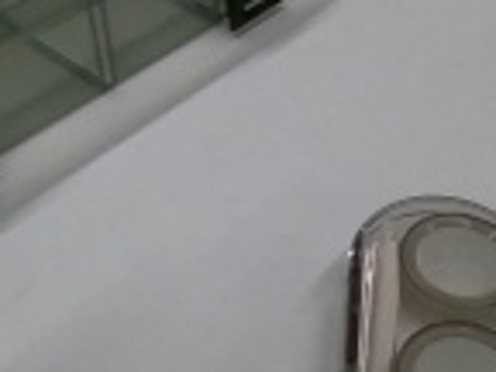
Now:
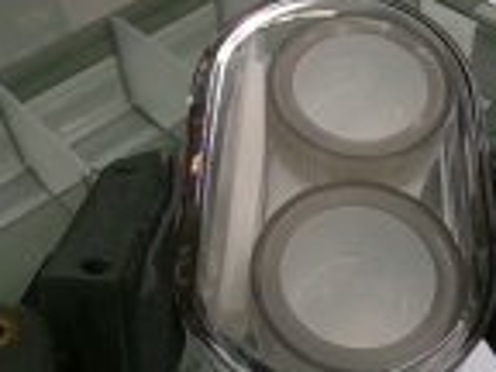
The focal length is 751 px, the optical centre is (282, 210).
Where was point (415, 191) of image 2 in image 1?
moved
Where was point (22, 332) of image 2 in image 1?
on the gripper
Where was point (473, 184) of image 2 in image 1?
on the gripper
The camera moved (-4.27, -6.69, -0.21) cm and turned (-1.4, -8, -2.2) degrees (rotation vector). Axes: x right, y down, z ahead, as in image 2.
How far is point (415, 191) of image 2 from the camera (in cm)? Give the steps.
In image 1: it moved, so can't triangulate
Depth by eye ≈ 9.2 cm
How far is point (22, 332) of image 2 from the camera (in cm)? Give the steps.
In image 1: it moves with the camera, so can't triangulate
Depth by eye ≈ 7.0 cm
